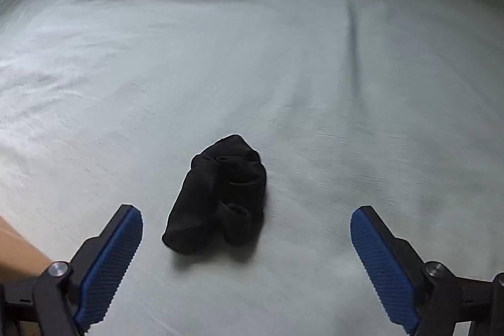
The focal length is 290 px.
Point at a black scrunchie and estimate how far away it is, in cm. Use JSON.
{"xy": [222, 195], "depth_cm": 16.4}
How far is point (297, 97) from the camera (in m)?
0.223
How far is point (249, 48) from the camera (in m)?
0.268
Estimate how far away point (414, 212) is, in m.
0.155
